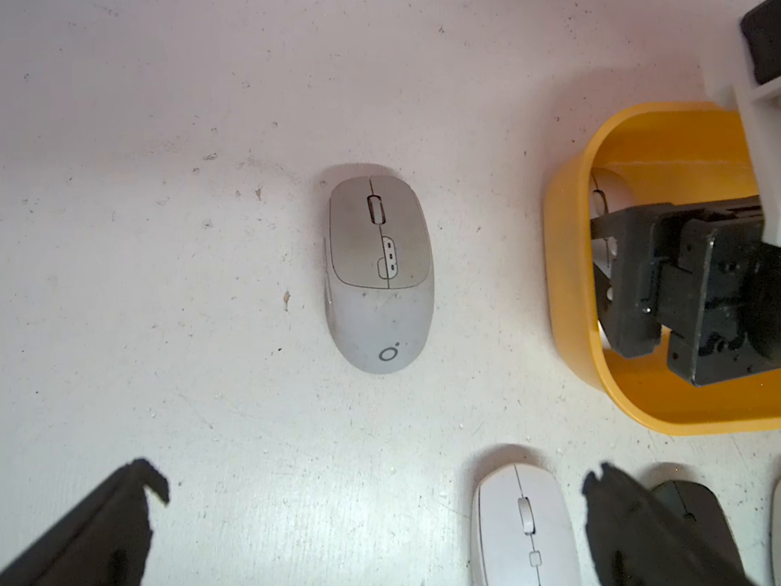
Edge to edge, the white mouse at x=376, y=246 spans 60 millimeters.
In camera coordinates, the white mouse at x=376, y=246 has a depth of 260 millimeters.
